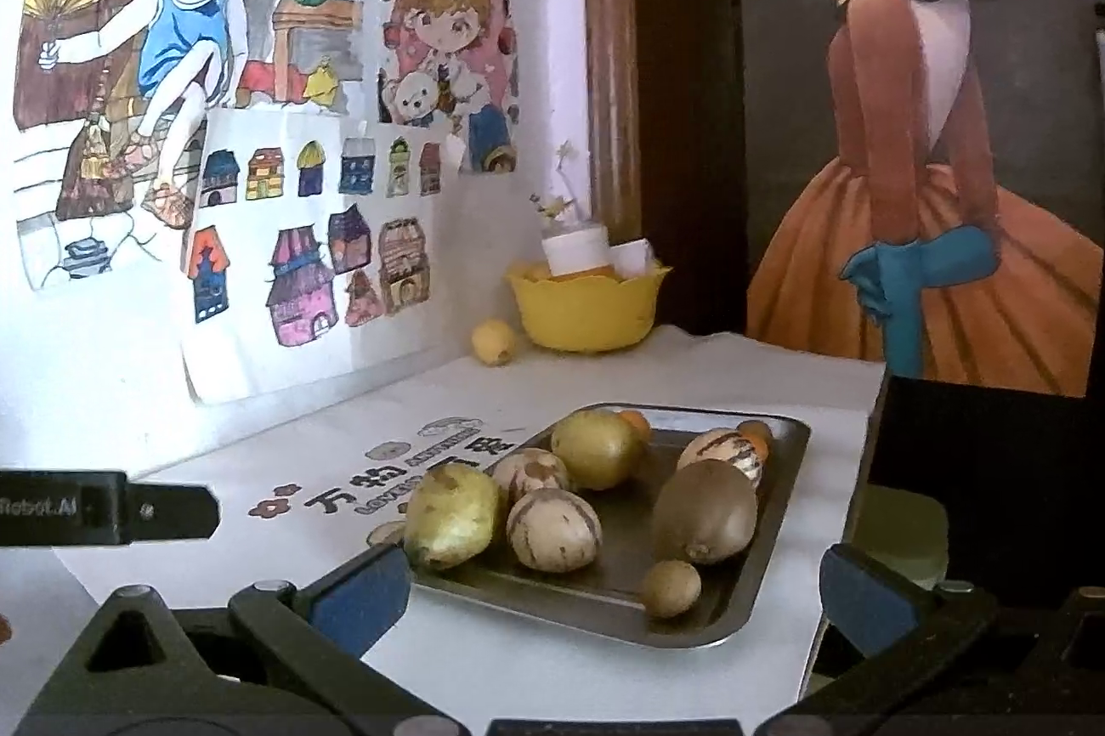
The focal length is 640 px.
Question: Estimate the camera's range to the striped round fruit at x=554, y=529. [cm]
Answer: Around 32.2 cm.

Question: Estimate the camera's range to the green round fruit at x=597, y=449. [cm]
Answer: Around 41.2 cm.

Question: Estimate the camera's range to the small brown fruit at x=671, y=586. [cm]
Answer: Around 28.5 cm.

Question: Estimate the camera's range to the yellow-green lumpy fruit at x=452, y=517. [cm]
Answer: Around 31.8 cm.

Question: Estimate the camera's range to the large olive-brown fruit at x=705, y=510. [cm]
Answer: Around 31.6 cm.

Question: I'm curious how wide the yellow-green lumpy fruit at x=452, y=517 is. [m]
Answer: My estimate is 0.053 m.

